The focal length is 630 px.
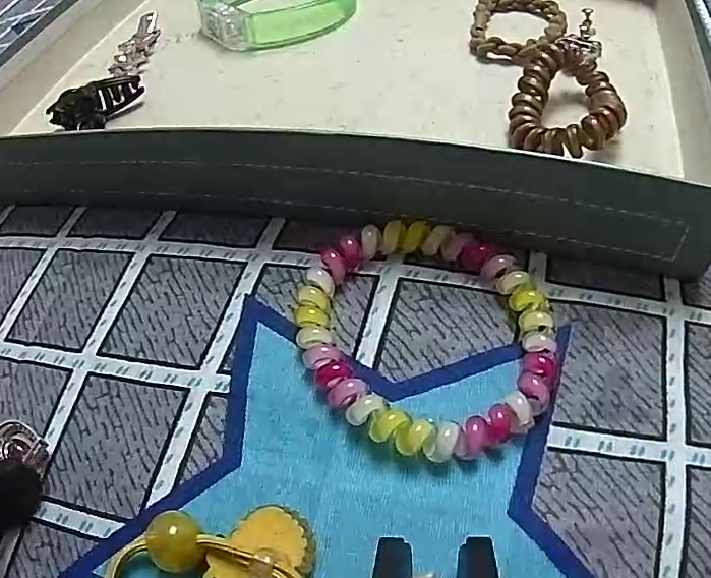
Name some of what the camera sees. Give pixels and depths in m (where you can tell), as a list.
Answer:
- blue star [345, 472]: 0.137 m
- beaded bracelet [431, 350]

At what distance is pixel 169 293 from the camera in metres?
0.179

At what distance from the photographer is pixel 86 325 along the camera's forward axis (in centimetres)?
17.5

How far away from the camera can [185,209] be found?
7.87 inches

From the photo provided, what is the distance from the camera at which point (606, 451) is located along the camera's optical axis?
13.3cm

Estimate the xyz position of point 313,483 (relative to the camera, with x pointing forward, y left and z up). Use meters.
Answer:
(0.136, 0.010, -0.043)

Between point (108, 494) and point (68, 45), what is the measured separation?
0.245 m

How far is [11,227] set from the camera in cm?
21.3

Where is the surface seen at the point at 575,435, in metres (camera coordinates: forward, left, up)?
(0.137, -0.051, -0.033)

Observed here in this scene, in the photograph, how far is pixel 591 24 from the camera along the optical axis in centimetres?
26.3

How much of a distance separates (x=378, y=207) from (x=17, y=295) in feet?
0.398

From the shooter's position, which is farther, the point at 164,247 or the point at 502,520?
the point at 164,247

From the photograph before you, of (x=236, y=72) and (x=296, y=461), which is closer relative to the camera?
(x=296, y=461)

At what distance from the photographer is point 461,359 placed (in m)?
0.153

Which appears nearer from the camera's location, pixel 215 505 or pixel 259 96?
pixel 215 505

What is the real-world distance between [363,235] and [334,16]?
0.141m

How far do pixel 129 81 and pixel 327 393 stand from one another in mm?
164

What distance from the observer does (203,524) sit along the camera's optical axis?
0.133 m
